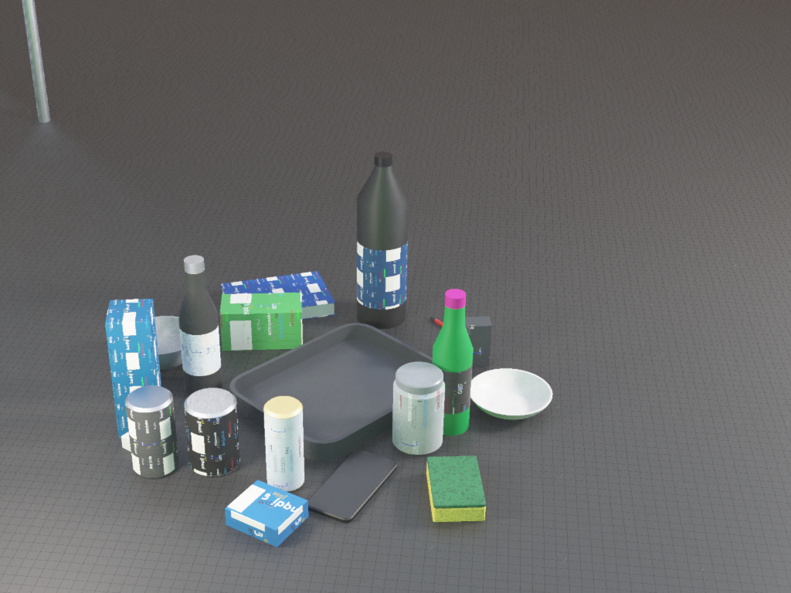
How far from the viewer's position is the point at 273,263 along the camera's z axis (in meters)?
2.266

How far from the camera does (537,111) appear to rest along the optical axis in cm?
303.8

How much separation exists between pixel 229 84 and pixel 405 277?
4.424 ft

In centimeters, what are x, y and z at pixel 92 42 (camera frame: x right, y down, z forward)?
(-90.8, -76.2, 349.6)

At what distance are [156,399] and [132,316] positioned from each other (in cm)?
13.1

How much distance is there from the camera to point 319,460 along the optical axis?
1.722 meters

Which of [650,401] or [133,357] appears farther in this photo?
[650,401]

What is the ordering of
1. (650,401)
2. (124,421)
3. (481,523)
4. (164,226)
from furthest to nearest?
(164,226) > (650,401) > (124,421) > (481,523)

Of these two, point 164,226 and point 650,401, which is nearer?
point 650,401

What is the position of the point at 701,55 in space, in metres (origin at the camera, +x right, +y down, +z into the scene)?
(0.911, -0.717, 3.481)

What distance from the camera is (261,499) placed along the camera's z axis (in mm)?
1595

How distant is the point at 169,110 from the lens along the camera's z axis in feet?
9.843

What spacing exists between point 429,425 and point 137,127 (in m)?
1.494

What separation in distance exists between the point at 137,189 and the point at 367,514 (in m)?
1.208

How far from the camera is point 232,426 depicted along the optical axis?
5.444 feet

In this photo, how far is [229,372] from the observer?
1.925 meters

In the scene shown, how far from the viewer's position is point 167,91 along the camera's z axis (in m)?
3.124
